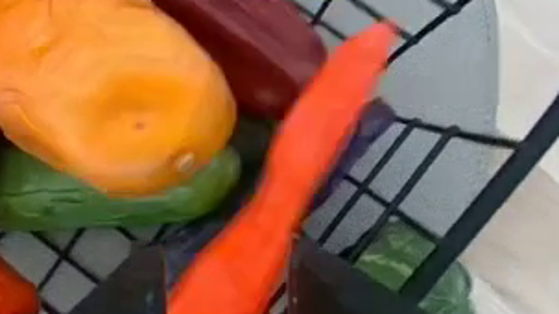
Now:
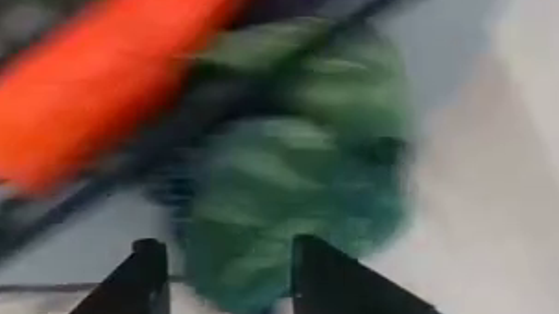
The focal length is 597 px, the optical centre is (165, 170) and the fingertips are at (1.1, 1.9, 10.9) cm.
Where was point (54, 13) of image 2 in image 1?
[121, 241]
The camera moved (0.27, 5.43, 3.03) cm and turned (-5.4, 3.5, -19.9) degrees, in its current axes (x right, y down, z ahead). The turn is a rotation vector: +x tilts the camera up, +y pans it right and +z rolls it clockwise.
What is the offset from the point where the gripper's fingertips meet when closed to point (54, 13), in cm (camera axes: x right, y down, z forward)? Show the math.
In image 1: (121, 241)
Lens distortion: small
With the camera's turn undone = (121, 241) rotated by (5.4, -3.5, 19.9) degrees = (73, 160)
Disparity in y = 160 - 13 = 147 px
Pixels from centre = 160 - 170 = -10 px
Depth = (focal length * move down - pixels from centre * move ahead) / disparity = (597 * 5.43 - (-10) * 3.03) / 147 = (3241.71 - (-30.3)) / 147 = 3272.01 / 147 = 22.3 cm
Right of the camera = (x - centre x) * depth / focal length = (54 - 165) * 22.3 / 597 = -4.1 cm
Down from the camera = (y - centre y) * depth / focal length = (13 - 170) * 22.3 / 597 = -5.9 cm
Offset = (right, down, depth) - fingertips = (-4.1, -5.9, 22.3) - (1.1, 1.9, 10.9) = (-5.2, -7.8, 11.4) cm
Between the fingers? no
